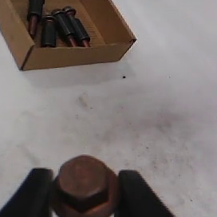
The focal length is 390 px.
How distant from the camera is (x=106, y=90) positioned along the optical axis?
467mm

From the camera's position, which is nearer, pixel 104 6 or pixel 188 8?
pixel 104 6

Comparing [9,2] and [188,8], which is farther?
[188,8]

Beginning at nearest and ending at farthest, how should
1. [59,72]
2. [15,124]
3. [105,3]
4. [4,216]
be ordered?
[4,216] → [15,124] → [59,72] → [105,3]

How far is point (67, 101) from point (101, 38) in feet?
0.45

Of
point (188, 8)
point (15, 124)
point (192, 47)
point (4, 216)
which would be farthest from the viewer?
point (188, 8)

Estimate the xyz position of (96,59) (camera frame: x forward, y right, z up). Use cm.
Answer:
(47.7, -1.5, 6.0)

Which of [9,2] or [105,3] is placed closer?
[9,2]

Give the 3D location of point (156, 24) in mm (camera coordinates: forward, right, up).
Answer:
(618, 75, 131)

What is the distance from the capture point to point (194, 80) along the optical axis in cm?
56.6

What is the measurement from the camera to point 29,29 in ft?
1.49

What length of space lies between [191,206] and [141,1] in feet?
1.16

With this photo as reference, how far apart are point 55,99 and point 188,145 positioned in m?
0.17

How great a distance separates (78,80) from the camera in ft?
1.50

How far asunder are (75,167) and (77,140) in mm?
290

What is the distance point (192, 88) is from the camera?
21.76 inches

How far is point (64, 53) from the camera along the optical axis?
431mm

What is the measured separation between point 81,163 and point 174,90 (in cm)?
42.9

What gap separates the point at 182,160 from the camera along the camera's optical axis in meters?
0.46

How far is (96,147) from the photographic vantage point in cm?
40.6

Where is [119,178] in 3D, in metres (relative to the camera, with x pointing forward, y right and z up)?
(0.111, 0.003, -0.019)

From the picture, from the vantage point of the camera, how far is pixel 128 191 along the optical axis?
0.10 metres

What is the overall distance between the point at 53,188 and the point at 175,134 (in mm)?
379
